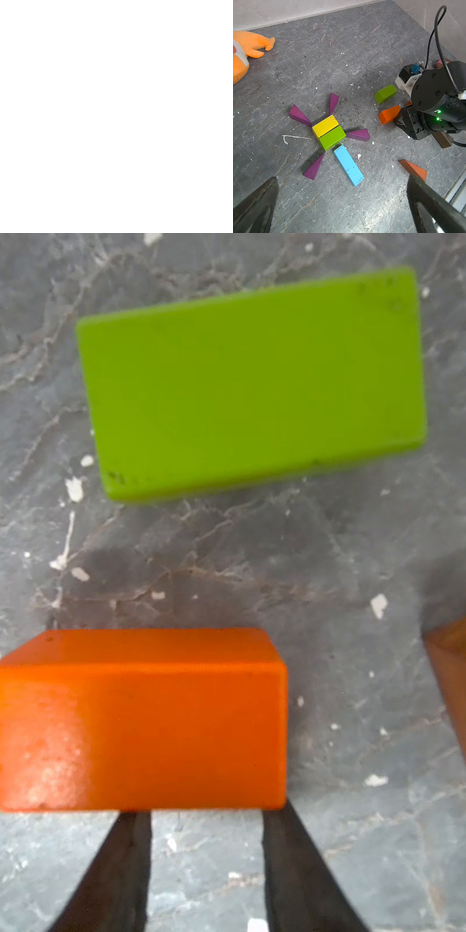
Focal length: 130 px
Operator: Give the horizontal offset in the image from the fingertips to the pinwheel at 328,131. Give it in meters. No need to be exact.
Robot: Left 0.03 m.
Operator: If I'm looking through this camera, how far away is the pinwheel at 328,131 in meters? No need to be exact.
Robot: 0.31 m.
